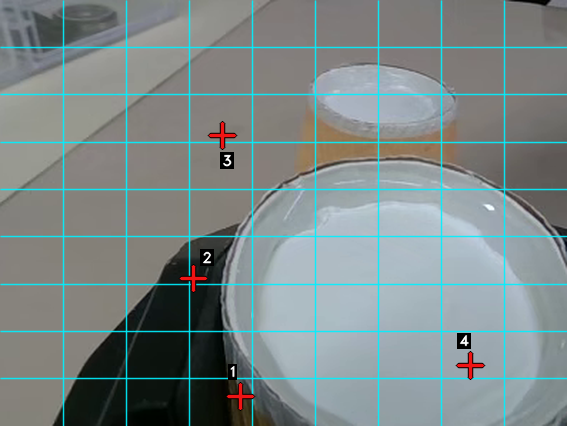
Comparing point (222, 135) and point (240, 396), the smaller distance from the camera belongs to point (240, 396).
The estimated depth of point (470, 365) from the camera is 6.7 cm.
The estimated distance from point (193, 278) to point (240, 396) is 1.6 cm.
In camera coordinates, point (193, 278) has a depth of 7.4 cm.
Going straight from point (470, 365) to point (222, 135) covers 29.2 cm.
